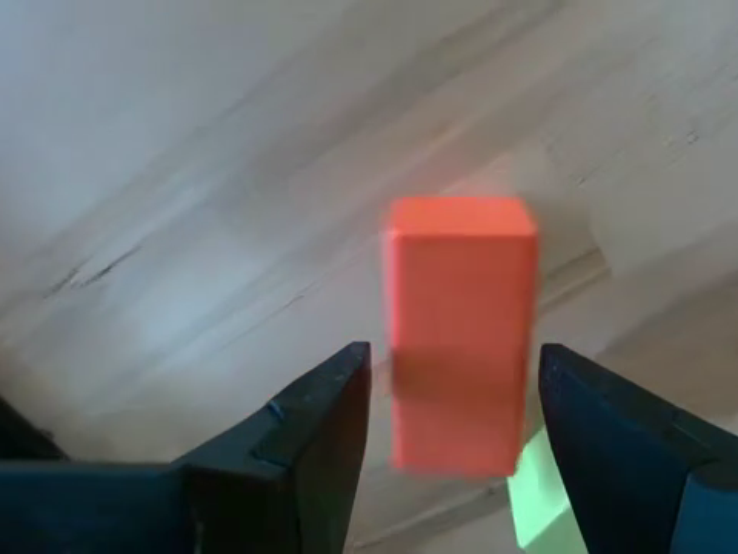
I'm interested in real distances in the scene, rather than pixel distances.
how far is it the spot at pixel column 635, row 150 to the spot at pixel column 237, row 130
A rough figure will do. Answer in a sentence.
From the spot at pixel column 635, row 150 to the spot at pixel column 237, row 130 it is 0.09m.
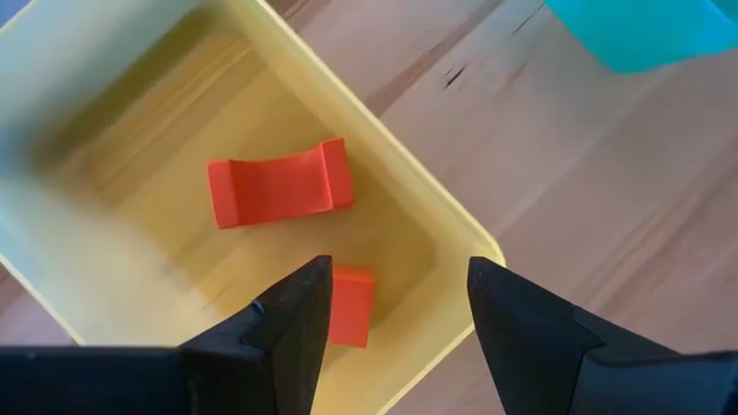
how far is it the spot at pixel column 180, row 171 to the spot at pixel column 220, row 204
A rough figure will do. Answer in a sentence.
From the spot at pixel column 180, row 171 to the spot at pixel column 220, row 204 it is 0.05m.
